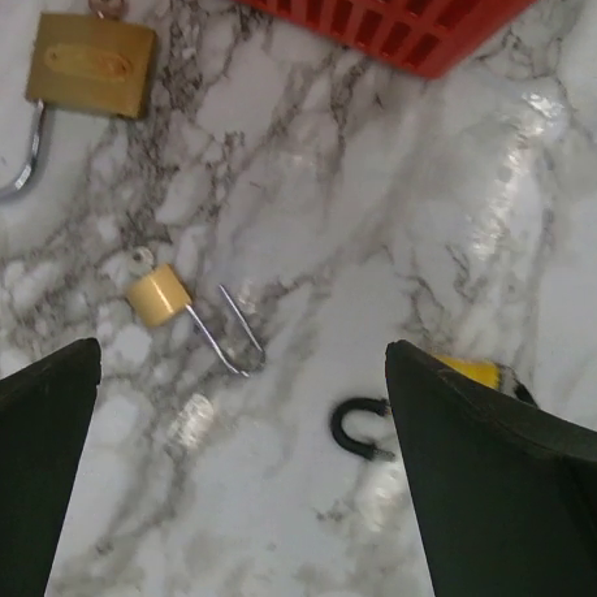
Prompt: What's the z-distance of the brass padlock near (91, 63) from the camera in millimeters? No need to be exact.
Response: 282

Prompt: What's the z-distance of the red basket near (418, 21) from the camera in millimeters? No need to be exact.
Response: 221

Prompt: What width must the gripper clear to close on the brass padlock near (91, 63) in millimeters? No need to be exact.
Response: 65

